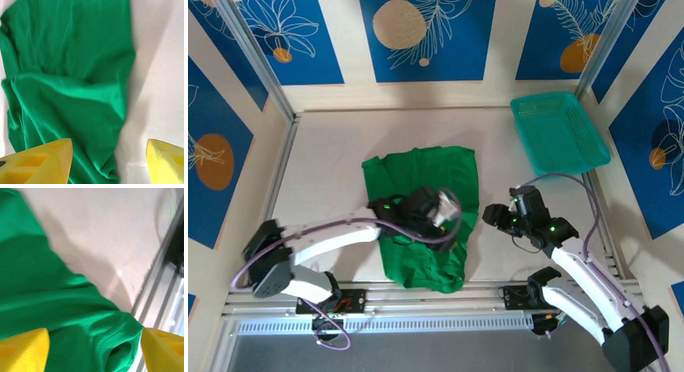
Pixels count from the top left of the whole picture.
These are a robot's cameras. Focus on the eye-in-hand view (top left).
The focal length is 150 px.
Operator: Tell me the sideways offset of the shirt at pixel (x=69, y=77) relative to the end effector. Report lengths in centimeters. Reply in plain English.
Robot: The side offset from the fingertips to the shirt at pixel (x=69, y=77) works out to 6.8 centimeters to the left.
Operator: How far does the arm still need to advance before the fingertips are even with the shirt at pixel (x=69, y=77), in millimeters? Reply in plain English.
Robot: Along where the gripper points, the separation between its tips and the shirt at pixel (x=69, y=77) is 172 millimeters.
